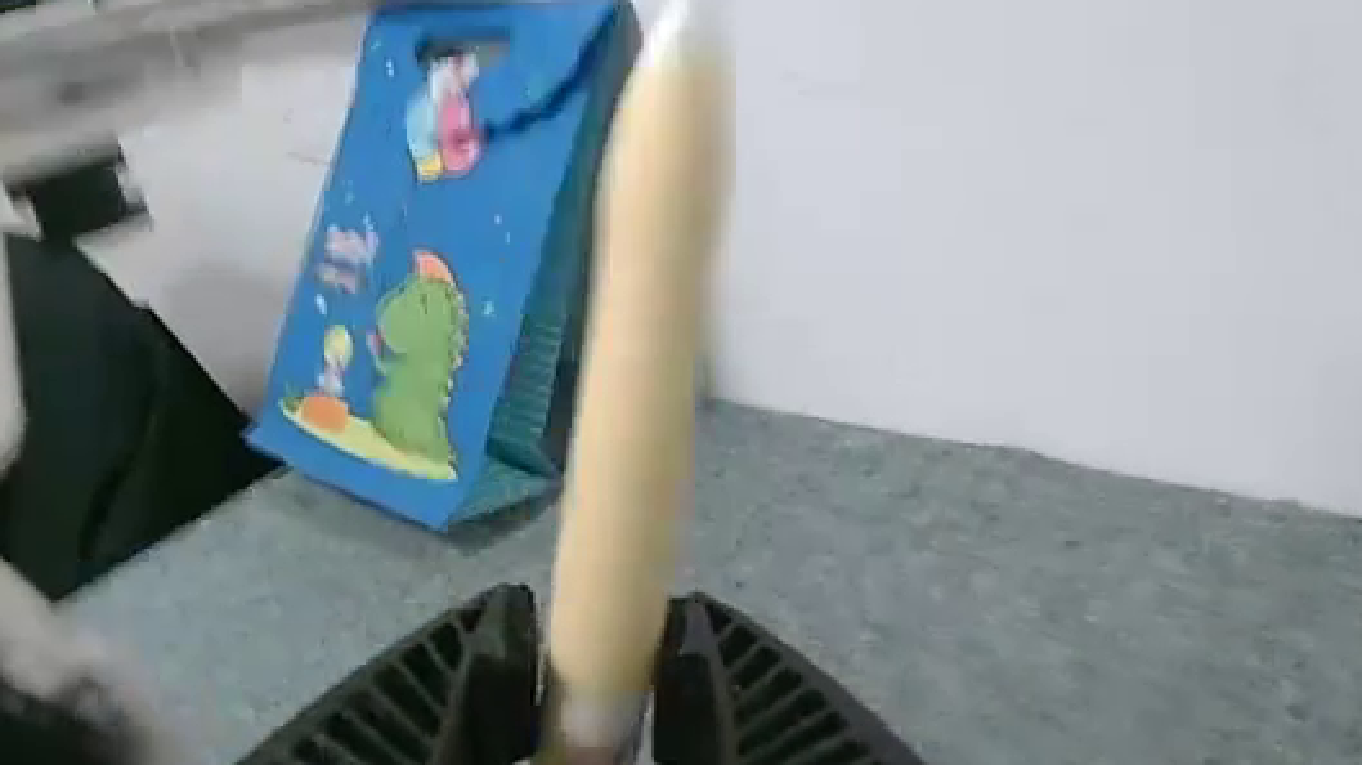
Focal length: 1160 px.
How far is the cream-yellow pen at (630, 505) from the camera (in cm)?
11.7
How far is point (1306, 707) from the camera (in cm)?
35.7
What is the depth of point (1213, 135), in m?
0.40
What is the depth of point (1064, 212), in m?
0.45
